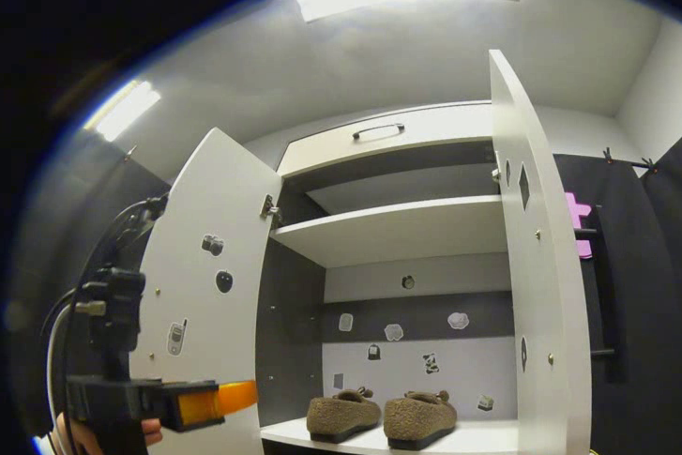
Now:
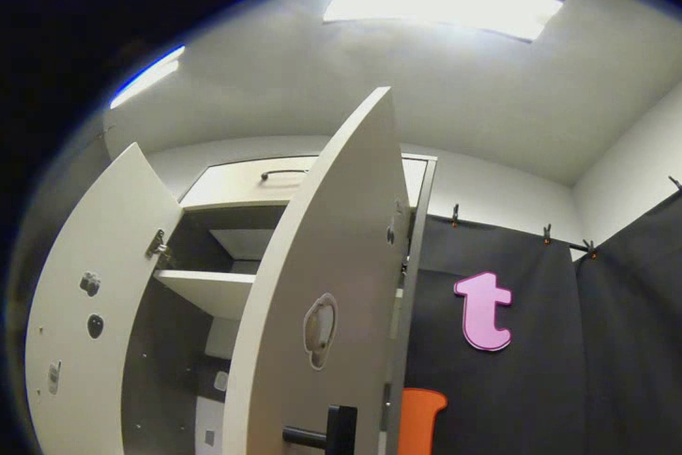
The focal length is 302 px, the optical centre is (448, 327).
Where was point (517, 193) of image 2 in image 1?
[566, 123]
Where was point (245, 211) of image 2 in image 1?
[348, 165]
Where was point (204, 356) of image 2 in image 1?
[324, 305]
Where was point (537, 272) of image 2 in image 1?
[608, 188]
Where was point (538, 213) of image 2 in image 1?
[593, 140]
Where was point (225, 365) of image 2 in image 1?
[349, 307]
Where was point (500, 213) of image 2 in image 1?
[559, 143]
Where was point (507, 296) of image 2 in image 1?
[587, 210]
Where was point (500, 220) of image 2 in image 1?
[562, 149]
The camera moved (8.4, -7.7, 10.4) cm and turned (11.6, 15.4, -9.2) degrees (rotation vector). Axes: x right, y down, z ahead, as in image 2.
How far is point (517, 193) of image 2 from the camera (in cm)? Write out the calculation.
In image 1: (566, 123)
Lens distortion: too large to triangulate
Depth ≈ 176.7 cm
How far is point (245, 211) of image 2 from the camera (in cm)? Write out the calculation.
In image 1: (348, 165)
Lens distortion: too large to triangulate
Depth ≈ 44.1 cm
